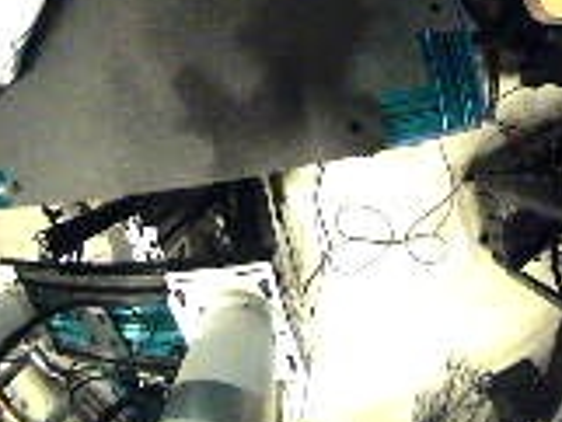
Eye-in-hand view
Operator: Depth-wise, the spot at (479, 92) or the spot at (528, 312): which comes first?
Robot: The spot at (479, 92).
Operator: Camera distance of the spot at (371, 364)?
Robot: Approx. 1328 mm.
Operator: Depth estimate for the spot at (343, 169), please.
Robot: Approx. 1021 mm.
